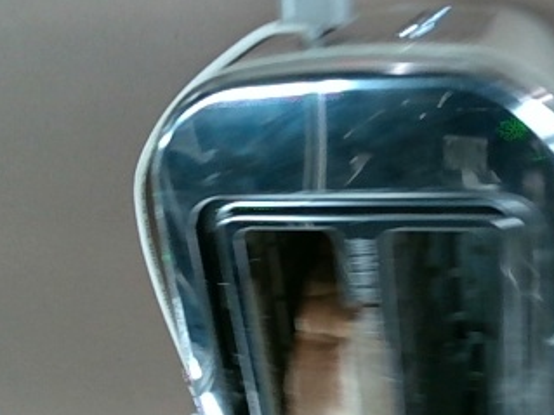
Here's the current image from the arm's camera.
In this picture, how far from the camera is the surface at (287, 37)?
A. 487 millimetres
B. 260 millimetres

B

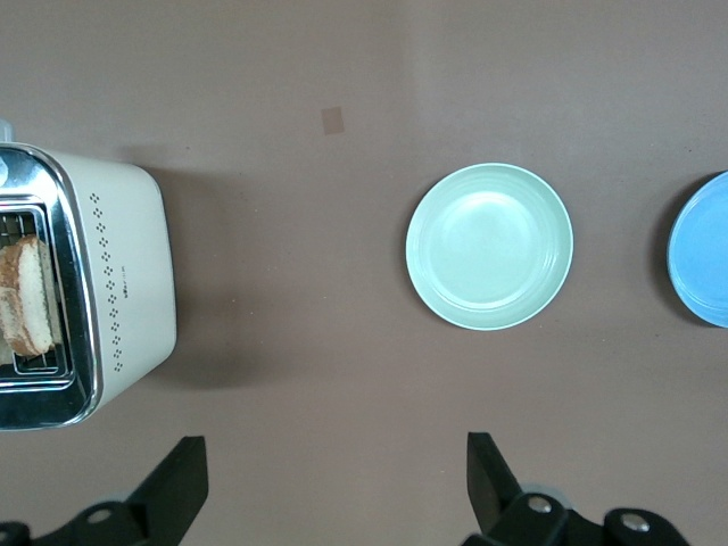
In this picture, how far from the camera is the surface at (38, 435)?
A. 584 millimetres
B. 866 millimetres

A

